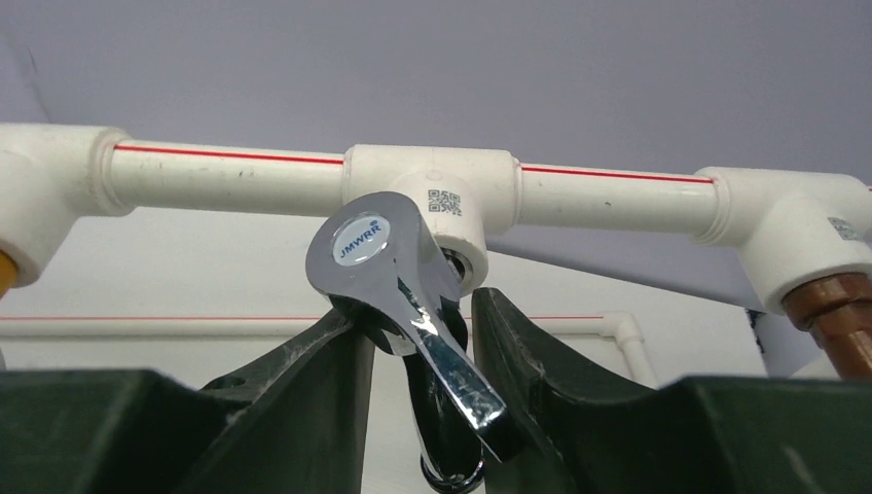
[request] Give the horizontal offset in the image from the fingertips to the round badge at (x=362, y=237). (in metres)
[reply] left by 0.015
